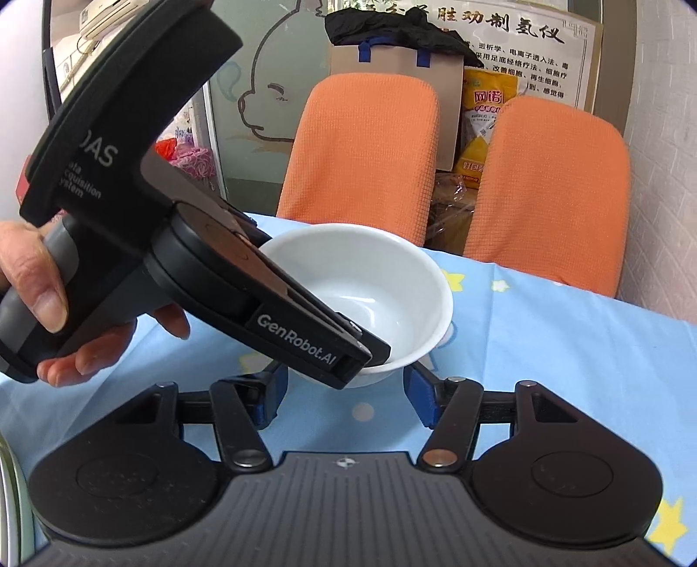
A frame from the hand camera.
For this image, determine the depth of pixel (582, 150). Reply in plain English.
Answer:
Roughly 51.4 centimetres from the viewpoint.
How far away does pixel (326, 210) sit from the point where this was shot? Reply in plain English.
Answer:
Somewhere near 78.6 centimetres.
How far is pixel (285, 80) located from pixel (315, 237)? Reply in plain English.
Answer:
About 130.8 centimetres.
What's the depth of pixel (285, 80) in this frame? Reply in plain English.
Answer:
115.6 centimetres.
Depth order question: does pixel (525, 55) come after pixel (531, 202) going away from the camera?
Answer:
Yes.
Depth-wise, which is further back, pixel (584, 82) or pixel (315, 237)? Reply in plain English.
Answer:
Pixel (584, 82) is farther.
How much is the distance from pixel (582, 150) to pixel (326, 210)? Reply in plain English.
Answer:
About 62.0 centimetres.
Distance between pixel (525, 55) and pixel (531, 202) please
Reply in plain English.
Answer:
Somewhere around 60.4 centimetres.
